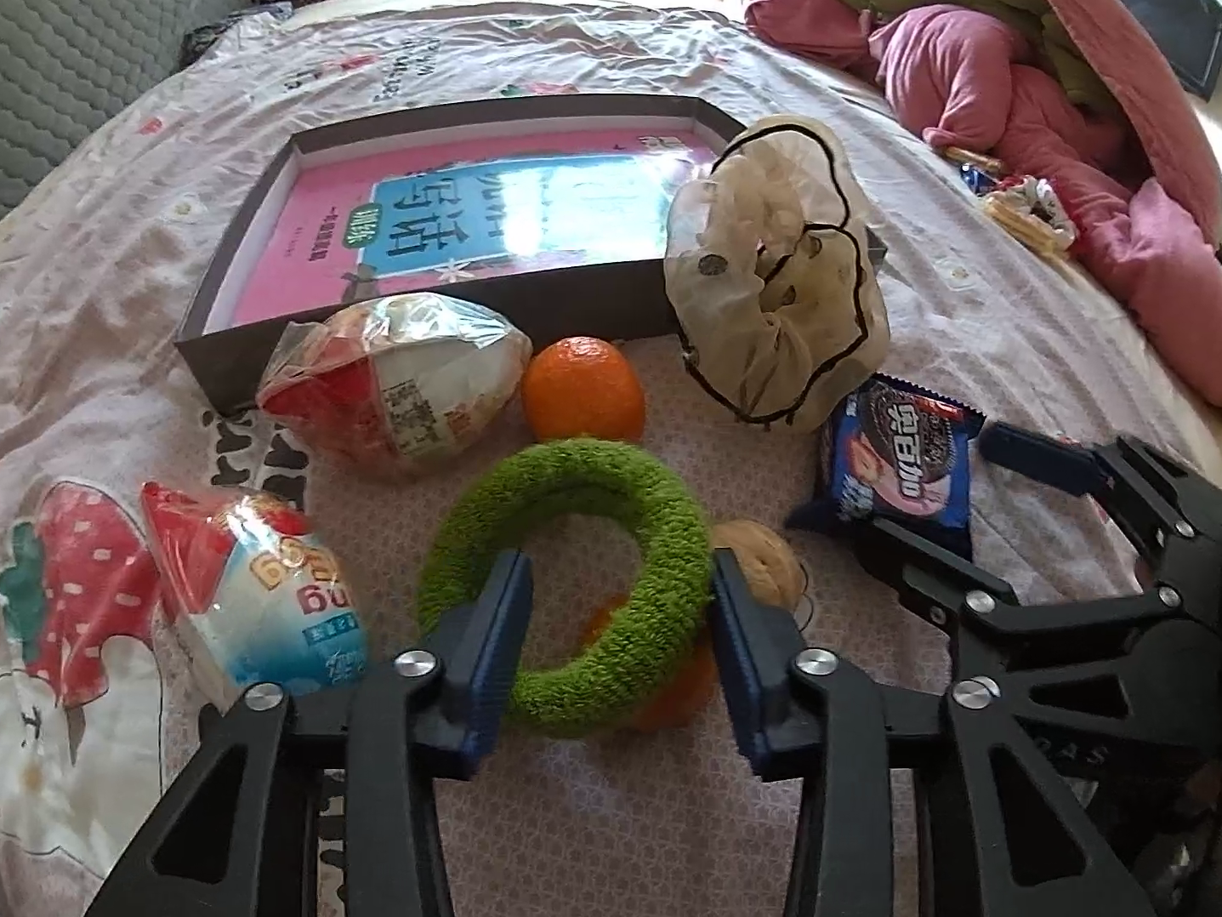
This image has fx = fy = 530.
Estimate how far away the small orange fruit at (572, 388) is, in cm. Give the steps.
True size ≈ 3.5 cm
Edge pixels: (521, 388), (641, 389)
Size in the image = √((641 − 521)² + (389 − 388)²) = 120 px
Depth = focal length × true size ÷ size in the image = 530 × 3.5 ÷ 120 = 15.5 cm
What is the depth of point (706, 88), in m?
0.459
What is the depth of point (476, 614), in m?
0.091
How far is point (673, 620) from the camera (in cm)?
9.8
